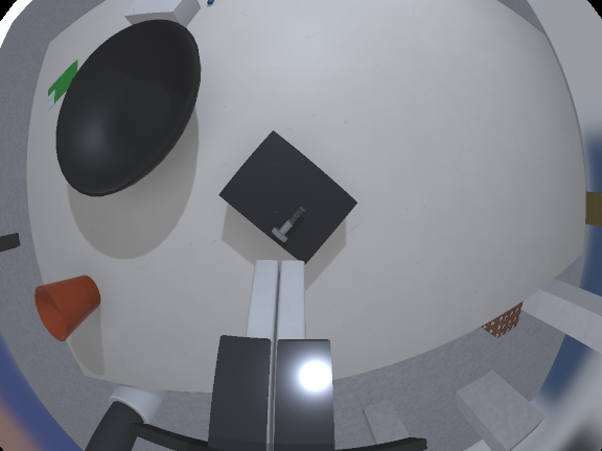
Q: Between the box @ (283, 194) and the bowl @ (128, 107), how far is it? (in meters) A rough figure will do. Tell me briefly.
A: Just about 0.23 m.
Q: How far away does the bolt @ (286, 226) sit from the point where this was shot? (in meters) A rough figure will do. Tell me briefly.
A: 0.18 m.
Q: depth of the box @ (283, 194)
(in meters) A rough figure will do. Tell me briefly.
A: About 0.19 m.
